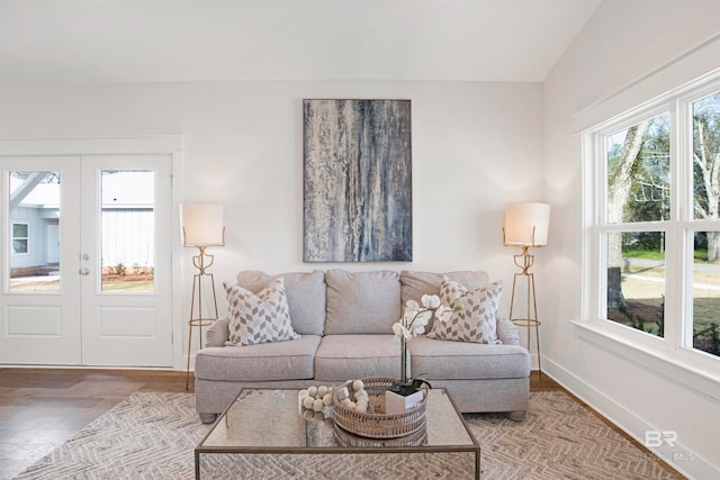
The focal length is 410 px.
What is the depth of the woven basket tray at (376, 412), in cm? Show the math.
Endpoints: (332, 399), (426, 415)
True size: about 39.4 cm
Size in the image = sqrt((426 - 332)^2 + (415 - 399)^2) = 95 px
Depth = focal length * true size / size in the image = 410 * 39.4 / 95 = 170.0 cm
